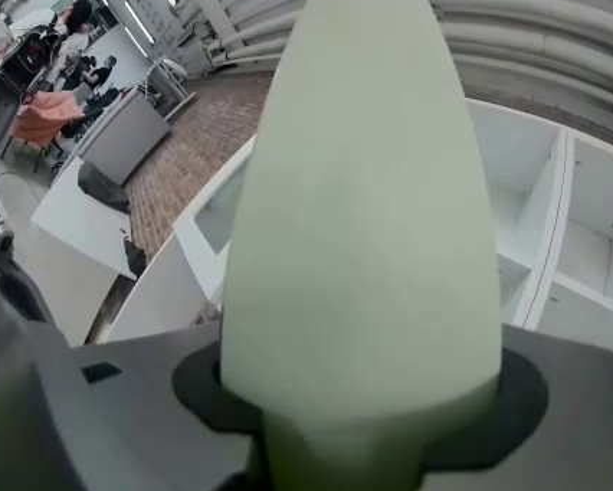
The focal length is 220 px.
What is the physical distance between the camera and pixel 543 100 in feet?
1.569

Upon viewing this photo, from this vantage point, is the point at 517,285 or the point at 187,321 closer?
the point at 517,285

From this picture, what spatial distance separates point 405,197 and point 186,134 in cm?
231.9

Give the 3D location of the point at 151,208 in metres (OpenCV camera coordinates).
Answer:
(-1.113, -0.224, 1.444)

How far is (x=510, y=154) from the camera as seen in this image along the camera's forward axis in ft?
1.079

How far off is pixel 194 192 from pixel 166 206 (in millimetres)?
283

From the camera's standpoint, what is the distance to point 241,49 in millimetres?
1734

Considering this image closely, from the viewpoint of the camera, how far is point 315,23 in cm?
6.1

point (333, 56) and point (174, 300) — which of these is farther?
point (174, 300)

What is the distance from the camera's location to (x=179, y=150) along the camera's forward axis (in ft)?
5.559

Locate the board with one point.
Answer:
(364, 213)

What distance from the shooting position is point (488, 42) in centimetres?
44.2

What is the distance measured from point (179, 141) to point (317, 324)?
7.634ft

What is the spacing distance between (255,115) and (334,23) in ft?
5.098

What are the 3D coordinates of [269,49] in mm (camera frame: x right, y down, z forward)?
(-399, -1609, 1418)

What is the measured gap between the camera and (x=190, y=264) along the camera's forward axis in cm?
45.6

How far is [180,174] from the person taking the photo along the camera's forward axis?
1444mm

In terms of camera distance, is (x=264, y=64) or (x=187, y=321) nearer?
(x=187, y=321)
